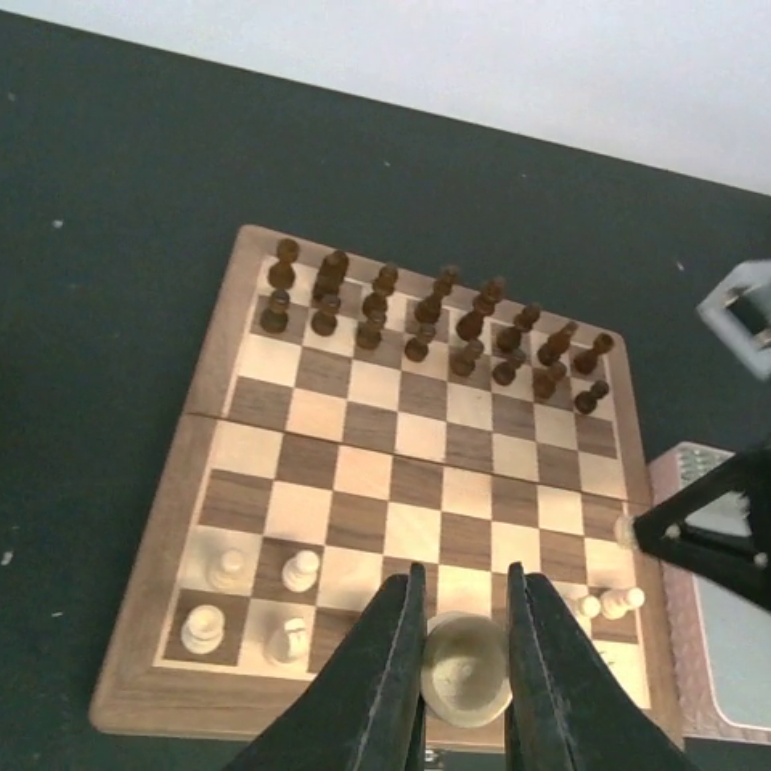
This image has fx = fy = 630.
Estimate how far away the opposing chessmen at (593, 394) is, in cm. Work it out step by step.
Real span ≈ 2.8 cm
Edges: (577, 410), (606, 382)
Span in the image = sqrt((606 - 577)^2 + (410 - 382)^2) = 40 px
Distance from the camera = focal length * real span / span in the image = 630 * 2.8 / 40 = 44.1 cm
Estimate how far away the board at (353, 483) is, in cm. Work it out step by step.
Real span ≈ 29.1 cm
Edges: (161, 482), (648, 485)
Span in the image = sqrt((648 - 161)^2 + (485 - 482)^2) = 487 px
Distance from the camera = focal length * real span / span in the image = 630 * 29.1 / 487 = 37.6 cm
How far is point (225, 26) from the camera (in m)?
0.52
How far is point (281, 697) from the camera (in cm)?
27.4
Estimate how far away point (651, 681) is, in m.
0.35
